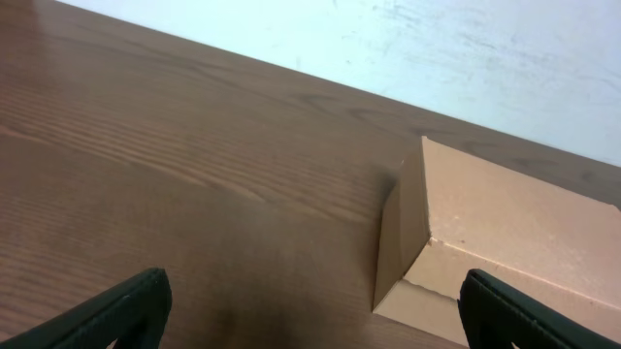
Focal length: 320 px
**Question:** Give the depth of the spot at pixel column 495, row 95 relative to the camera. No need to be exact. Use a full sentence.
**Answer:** The spot at pixel column 495, row 95 sits 586 millimetres from the camera.

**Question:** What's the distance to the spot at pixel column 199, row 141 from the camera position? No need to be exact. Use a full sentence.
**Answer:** Measured from the camera, the spot at pixel column 199, row 141 is 375 millimetres away.

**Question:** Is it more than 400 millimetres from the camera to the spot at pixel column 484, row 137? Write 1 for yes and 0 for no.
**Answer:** 1

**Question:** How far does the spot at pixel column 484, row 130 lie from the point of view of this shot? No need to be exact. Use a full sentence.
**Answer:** Relative to the camera, the spot at pixel column 484, row 130 sits at a depth of 618 millimetres.

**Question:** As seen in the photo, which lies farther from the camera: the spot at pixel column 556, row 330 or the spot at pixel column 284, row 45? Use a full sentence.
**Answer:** Of the pair the spot at pixel column 556, row 330 and the spot at pixel column 284, row 45, the one farther out is the spot at pixel column 284, row 45.

